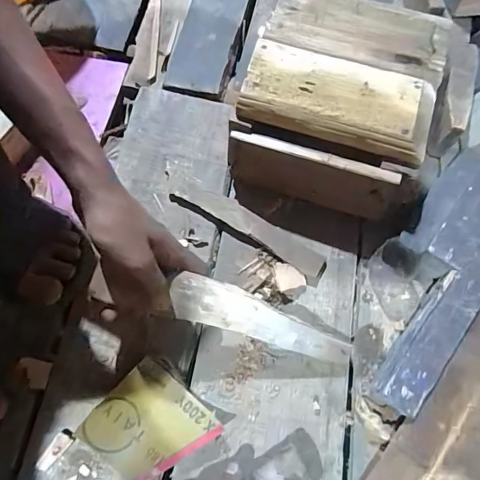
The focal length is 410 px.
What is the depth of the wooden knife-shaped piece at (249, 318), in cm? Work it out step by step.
Edge pixels: (168, 291), (352, 348)
Actual span ~ 20.4 cm
Span in the image = sqrt((352 - 168)**2 + (348 - 291)**2) = 193 px
Distance = focal length * actual span / span in the image = 410 * 20.4 / 193 = 43.3 cm
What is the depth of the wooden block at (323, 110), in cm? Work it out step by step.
Edge pixels: (246, 75), (429, 127)
Actual span ~ 22.3 cm
Span in the image = sqrt((429 - 246)**2 + (127 - 75)**2) = 190 px
Distance = focal length * actual span / span in the image = 410 * 22.3 / 190 = 48.1 cm
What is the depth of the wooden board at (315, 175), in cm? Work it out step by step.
Edge pixels: (228, 153), (399, 201)
Actual span ~ 22.2 cm
Span in the image = sqrt((399 - 228)**2 + (201 - 153)**2) = 178 px
Distance = focal length * actual span / span in the image = 410 * 22.2 / 178 = 51.1 cm
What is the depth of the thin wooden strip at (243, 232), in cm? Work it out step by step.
Edge pixels: (176, 186), (323, 274)
Actual span ~ 22.4 cm
Span in the image = sqrt((323 - 176)**2 + (274 - 186)**2) = 171 px
Distance = focal length * actual span / span in the image = 410 * 22.4 / 171 = 53.7 cm
